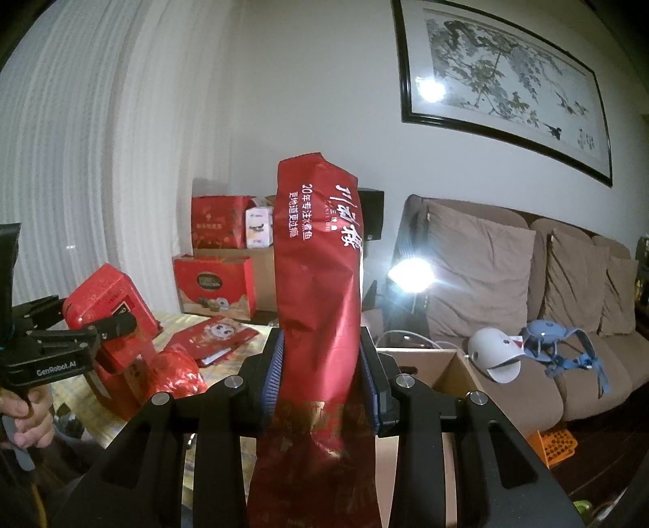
1. Pixel (466, 200) is how far from the camera? Round it.
about 106 cm
2. Estimate the distance between the camera and pixel (289, 269). Round it.
about 11 cm
3. Which lies at a shorter distance from the camera: pixel (243, 401) or pixel (152, 261)?
pixel (243, 401)
4. Please give distance of pixel (264, 283) from pixel (413, 263). Round it.
about 57 cm
